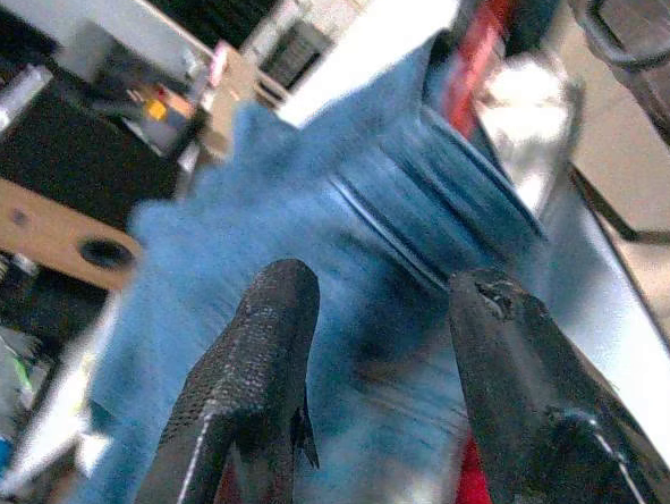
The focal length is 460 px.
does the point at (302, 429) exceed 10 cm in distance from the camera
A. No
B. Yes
A
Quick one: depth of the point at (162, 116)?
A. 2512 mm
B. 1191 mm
B
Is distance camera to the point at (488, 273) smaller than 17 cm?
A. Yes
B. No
A
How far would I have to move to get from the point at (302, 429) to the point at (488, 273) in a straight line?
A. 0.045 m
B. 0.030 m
A
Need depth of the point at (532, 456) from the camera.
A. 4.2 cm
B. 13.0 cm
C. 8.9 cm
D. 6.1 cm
D
